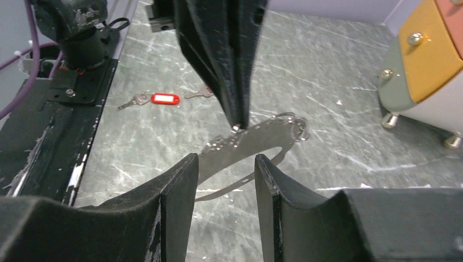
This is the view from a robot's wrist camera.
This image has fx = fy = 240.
Question: To make the centring error on the red-tagged key at x=159, y=98 worse, should the camera be rotated left or right?
Answer: right

Question: Which side edge, left or right, would the red-tagged key at x=159, y=98 leave the frame through if it took the shortest horizontal path out?
Answer: left

Question: Does the right side of the frame lie nearer to the thin metal key at x=140, y=99 than the left side does?
Answer: no

